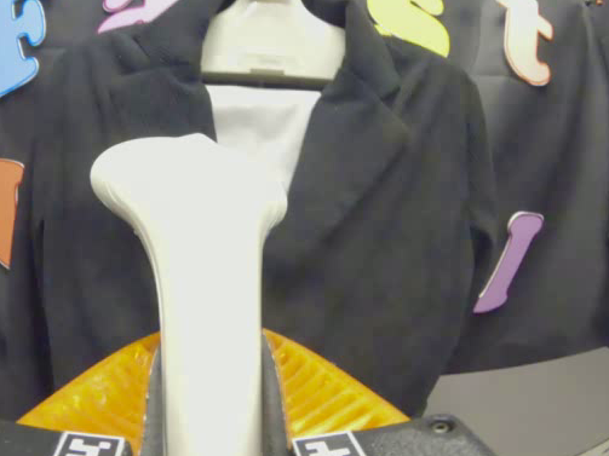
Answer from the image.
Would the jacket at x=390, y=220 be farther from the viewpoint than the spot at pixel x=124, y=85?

yep

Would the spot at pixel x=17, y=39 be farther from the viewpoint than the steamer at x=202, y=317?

yep

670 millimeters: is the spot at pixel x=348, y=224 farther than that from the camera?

nope

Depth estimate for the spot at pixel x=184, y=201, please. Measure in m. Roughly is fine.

Maybe 0.13 meters.

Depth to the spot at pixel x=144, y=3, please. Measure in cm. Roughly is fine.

It's about 66 centimeters away.

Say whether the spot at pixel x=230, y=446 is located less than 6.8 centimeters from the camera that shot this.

nope

